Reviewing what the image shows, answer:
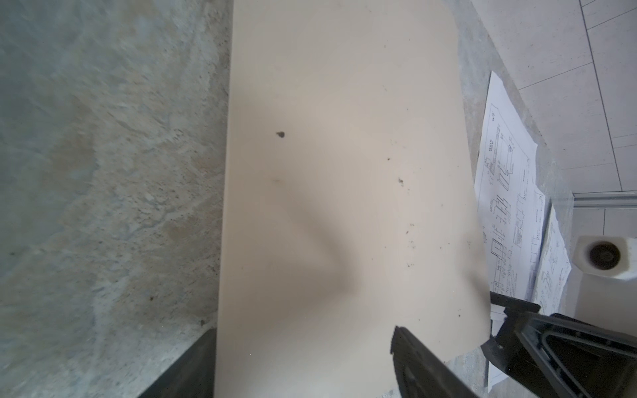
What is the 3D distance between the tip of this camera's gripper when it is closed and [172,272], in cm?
6.8

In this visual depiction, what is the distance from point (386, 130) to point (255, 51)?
92mm

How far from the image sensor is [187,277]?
10.7 centimetres

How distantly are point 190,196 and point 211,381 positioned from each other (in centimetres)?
7.4

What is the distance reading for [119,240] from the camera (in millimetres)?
94

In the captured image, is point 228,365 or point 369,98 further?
point 369,98

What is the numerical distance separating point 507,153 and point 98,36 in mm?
460

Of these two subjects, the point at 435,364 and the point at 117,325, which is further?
the point at 117,325

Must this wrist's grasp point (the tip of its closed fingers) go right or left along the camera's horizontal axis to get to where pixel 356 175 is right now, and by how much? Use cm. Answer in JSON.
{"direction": "right", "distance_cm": 2.9}

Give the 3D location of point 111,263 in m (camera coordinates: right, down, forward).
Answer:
(-0.082, 0.021, 0.093)

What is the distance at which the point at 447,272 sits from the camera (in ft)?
0.60

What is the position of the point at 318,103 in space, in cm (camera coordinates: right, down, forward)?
(0.6, -5.7, 12.7)

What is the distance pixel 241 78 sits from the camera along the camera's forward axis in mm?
118

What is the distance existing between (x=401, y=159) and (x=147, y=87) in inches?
5.94

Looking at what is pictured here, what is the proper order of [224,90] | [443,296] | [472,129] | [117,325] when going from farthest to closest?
1. [472,129]
2. [443,296]
3. [224,90]
4. [117,325]

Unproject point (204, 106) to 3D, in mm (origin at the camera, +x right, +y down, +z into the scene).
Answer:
(-52, -48, 111)

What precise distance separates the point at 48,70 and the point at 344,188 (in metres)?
0.13

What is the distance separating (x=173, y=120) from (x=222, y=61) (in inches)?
1.52

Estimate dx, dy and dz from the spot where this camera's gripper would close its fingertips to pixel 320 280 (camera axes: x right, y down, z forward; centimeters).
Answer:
(0.8, -1.2, 3.8)

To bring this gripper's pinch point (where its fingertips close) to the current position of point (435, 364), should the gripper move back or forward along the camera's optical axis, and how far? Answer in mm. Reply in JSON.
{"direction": "back", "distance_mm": 23}

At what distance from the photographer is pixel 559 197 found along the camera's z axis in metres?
0.51

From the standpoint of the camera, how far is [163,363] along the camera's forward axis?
0.10 meters

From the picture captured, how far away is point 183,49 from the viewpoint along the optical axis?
0.11 meters

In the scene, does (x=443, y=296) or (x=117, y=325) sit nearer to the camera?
(x=117, y=325)

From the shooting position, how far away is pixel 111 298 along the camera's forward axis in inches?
3.64

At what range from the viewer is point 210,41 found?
0.368 ft

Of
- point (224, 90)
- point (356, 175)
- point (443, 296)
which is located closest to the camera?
point (224, 90)
